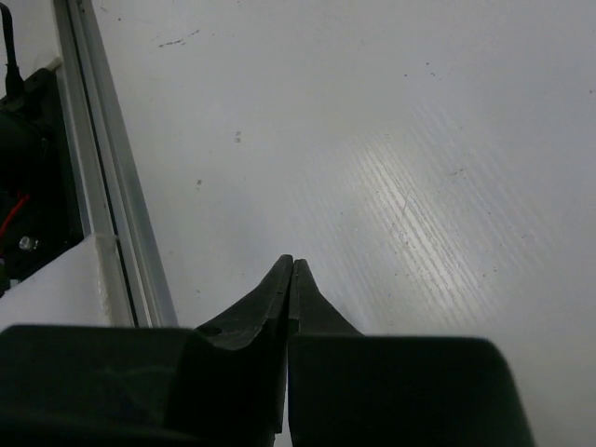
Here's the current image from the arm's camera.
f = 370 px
Camera-wise, the spot at pixel (30, 16) or the spot at pixel (377, 314), which is closer? Reply in plain English. -> The spot at pixel (377, 314) is closer to the camera.
Hey, which is nearer the camera, the spot at pixel (404, 410) or the spot at pixel (395, 299)? Reply in plain English. -> The spot at pixel (404, 410), by the look of it.
What's the depth to the spot at pixel (533, 299)? [cm] Reply in plain English. -> It's 16.2 centimeters away.
How far is the spot at pixel (509, 237) from where the picture was taken? [cm] Reply in plain English. -> About 17.3 centimeters from the camera.
Report the point-to-point distance between the spot at pixel (509, 237) and the spot at pixel (533, 299). [cm] Reply in plain English. -> Around 3.0 centimeters, point to point.
What's the range from the camera to the spot at pixel (540, 285)? [cm] Reply in plain English. -> It's roughly 16.2 centimeters from the lens.
Estimate the real-world distance between the spot at pixel (377, 314) and the spot at pixel (404, 410). [cm] Reply in plain English. -> Straight line: 16.0 centimeters.
Report the point-to-point distance between the spot at pixel (540, 285) and the spot at pixel (395, 299). [cm] Reply in plain English. -> I get 6.5 centimeters.
